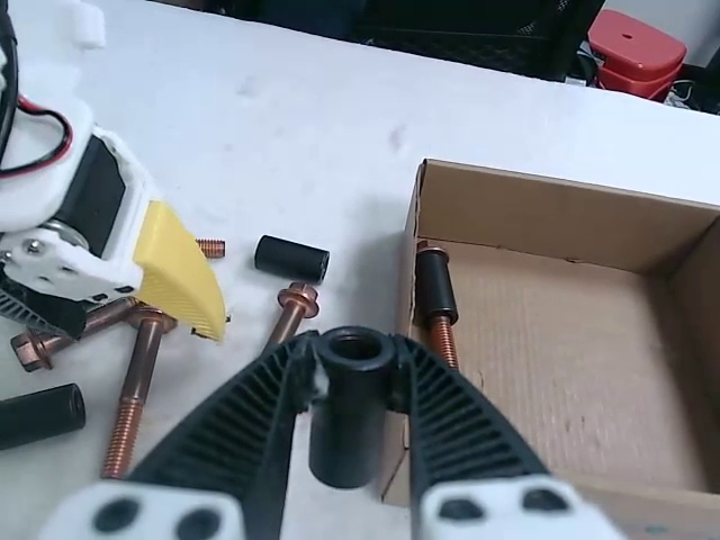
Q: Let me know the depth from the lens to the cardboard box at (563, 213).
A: 10.3 in
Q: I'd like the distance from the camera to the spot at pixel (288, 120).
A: 13.8 in
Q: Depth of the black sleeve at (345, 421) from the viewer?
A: 4.8 in
